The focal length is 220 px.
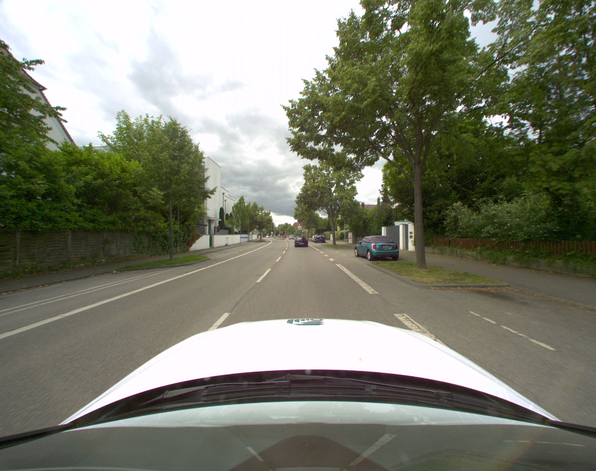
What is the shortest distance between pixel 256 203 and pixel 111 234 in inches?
1714

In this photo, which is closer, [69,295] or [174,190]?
[69,295]

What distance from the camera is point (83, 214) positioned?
1070cm

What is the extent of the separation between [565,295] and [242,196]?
52.2 meters

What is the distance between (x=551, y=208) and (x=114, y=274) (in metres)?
17.5

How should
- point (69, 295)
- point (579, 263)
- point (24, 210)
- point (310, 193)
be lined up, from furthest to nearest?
point (310, 193) > point (24, 210) > point (579, 263) > point (69, 295)

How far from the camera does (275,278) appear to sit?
787 cm

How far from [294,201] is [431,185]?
711 inches

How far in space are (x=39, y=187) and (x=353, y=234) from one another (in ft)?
97.2

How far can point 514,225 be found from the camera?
8509mm

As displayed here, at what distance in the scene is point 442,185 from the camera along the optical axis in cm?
1444

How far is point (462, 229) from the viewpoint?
39.4 feet

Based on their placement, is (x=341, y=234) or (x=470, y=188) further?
(x=341, y=234)

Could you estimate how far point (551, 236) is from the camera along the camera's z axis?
769cm

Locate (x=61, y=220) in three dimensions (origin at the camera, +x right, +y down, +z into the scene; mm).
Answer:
(-10080, -566, 9328)

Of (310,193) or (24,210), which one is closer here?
(24,210)

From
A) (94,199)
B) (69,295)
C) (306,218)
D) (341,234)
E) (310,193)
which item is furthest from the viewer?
(306,218)

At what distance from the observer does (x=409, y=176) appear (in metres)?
8.45

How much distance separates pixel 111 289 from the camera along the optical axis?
677 cm

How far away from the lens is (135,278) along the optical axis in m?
8.57

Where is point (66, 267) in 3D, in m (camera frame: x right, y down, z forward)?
(-10.41, 1.43, 9.84)

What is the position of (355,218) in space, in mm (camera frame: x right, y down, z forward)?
(6334, -1880, 26710)

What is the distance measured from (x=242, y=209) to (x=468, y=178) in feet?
144
